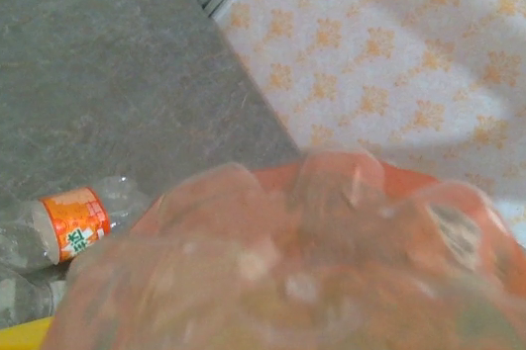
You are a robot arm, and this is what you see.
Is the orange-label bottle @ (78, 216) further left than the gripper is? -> Yes
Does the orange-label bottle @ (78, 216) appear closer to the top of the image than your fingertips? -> Yes
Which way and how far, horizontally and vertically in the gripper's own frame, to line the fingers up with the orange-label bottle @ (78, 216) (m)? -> 0.184 meters to the left and 0.101 meters down
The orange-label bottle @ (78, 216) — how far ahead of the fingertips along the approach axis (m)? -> 0.198 meters
